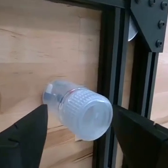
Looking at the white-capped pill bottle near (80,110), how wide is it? About 3.2 cm.
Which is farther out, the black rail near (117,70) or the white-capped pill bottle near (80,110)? The black rail.
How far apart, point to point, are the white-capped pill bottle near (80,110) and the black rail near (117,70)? About 8.3 cm.
